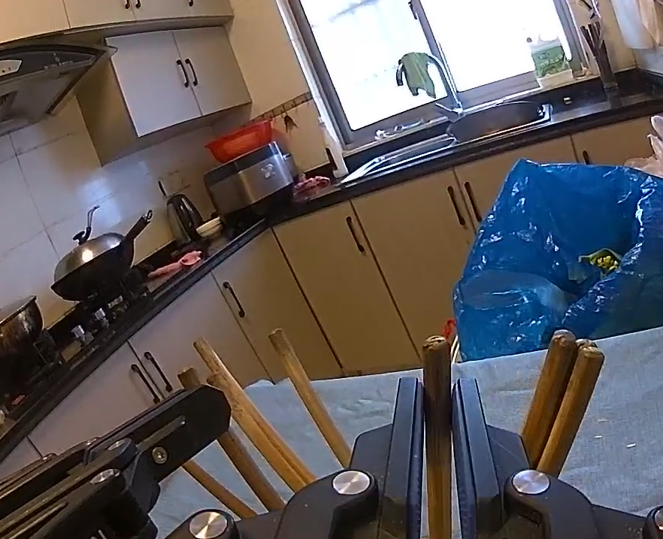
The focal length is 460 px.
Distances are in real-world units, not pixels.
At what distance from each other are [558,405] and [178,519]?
45.7cm

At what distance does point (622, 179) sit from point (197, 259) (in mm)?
1246

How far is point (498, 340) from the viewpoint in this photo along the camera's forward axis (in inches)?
24.46

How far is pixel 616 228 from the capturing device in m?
0.608

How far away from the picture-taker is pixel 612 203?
59.7 cm

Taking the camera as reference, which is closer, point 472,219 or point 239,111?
point 472,219

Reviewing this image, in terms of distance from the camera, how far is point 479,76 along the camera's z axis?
1.737m

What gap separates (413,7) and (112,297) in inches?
62.91

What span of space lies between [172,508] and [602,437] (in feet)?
1.456

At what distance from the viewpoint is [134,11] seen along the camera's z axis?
145.3 centimetres

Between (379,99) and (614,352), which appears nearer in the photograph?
(614,352)

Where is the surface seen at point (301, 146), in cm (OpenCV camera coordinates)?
(-15.1, -56.8, 211.6)

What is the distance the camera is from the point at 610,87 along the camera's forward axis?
1349mm

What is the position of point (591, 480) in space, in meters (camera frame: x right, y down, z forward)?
(0.180, 0.155, 0.268)

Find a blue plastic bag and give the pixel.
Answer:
(573, 255)

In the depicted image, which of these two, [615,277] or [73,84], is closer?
[615,277]

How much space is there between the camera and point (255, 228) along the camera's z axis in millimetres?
1637

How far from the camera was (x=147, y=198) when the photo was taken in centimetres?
189.8
